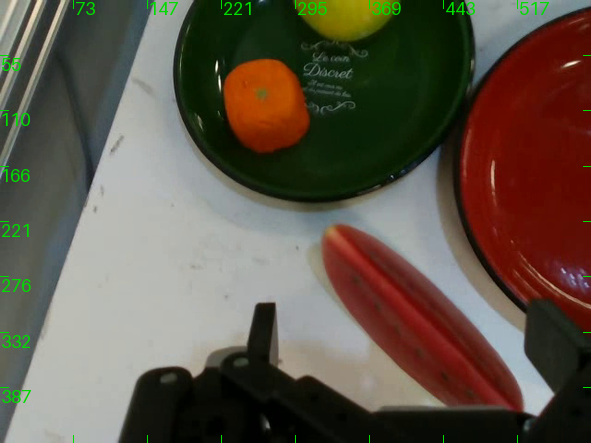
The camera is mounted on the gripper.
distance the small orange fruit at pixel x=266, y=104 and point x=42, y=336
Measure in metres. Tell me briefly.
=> Roughly 0.247 meters in a straight line.
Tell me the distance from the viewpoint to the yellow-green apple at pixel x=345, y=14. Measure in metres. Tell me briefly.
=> Its depth is about 0.393 meters.
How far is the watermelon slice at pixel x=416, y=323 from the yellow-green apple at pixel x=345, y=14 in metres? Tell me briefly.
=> It comes to 0.219 meters.
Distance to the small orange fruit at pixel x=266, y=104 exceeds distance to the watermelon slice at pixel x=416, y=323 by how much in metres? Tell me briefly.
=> 0.068 meters.
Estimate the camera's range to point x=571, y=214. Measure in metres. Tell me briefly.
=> Somewhere near 0.390 meters.
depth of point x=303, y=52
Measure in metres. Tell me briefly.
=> Close to 0.452 meters.
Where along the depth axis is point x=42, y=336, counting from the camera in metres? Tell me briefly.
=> 0.433 meters, roughly.
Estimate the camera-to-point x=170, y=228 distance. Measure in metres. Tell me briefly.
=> Roughly 0.437 meters from the viewpoint.
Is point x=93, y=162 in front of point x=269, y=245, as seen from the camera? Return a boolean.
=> false
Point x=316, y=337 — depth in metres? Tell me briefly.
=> Its depth is about 0.403 meters.
